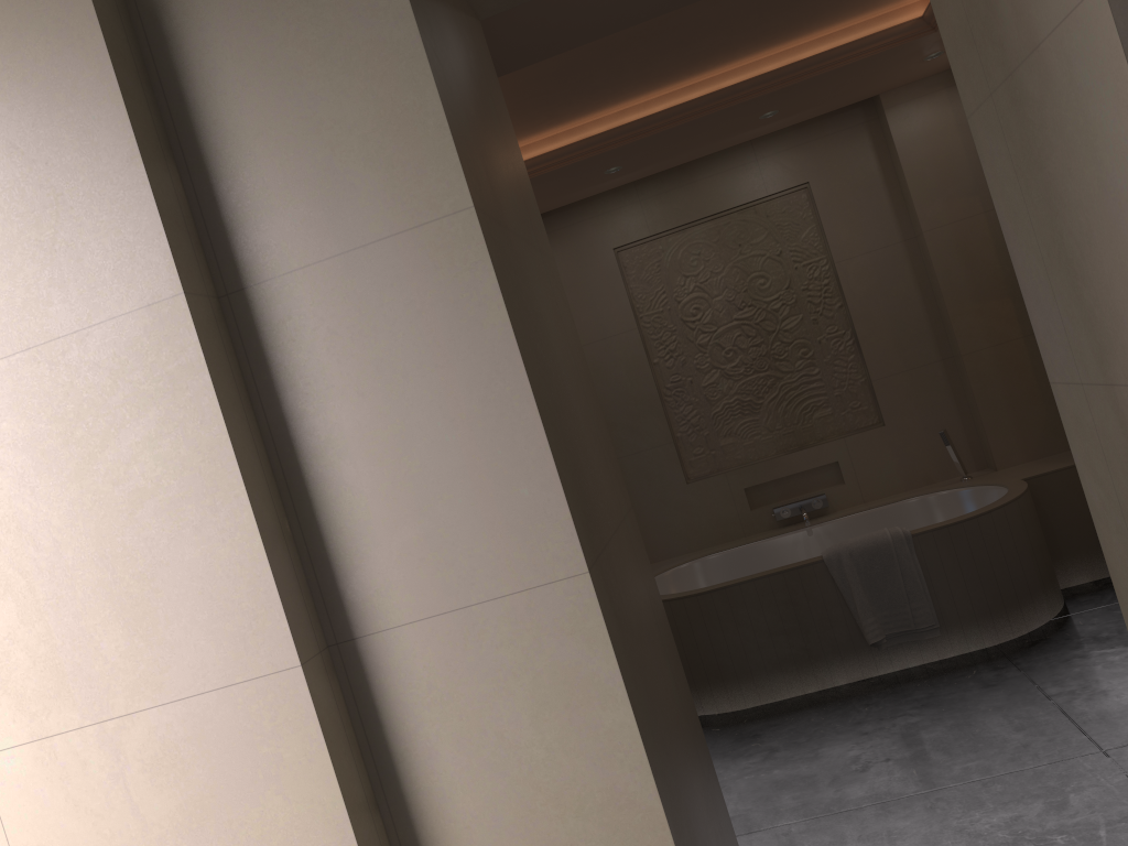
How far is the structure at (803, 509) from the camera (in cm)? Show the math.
Opposite edges: (773, 517), (827, 501)
Actual size ≈ 29.1 cm
Apparent size = √((827 - 773)² + (517 - 501)²) = 56 px
Focal length ≈ 980 px
Depth = focal length × actual size / apparent size = 980 × 29.1 / 56 = 509.2 cm
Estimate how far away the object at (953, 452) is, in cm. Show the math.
Opposite edges: (940, 430), (967, 480)
Actual size ≈ 28.2 cm
Apparent size = √((967 - 940)² + (480 - 430)²) = 57 px
Depth = focal length × actual size / apparent size = 980 × 28.2 / 57 = 484.8 cm
